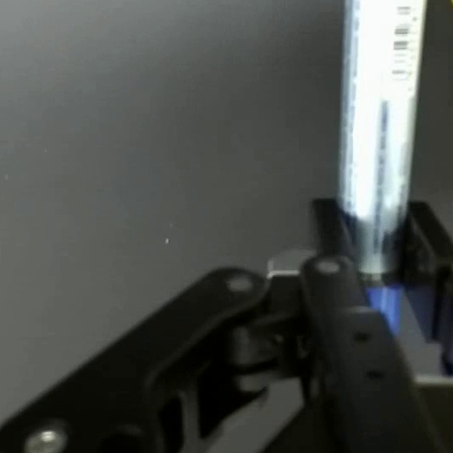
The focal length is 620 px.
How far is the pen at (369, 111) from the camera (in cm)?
14.7
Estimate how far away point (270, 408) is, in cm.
28.5
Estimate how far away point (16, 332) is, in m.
0.277
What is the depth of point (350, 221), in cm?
15.9
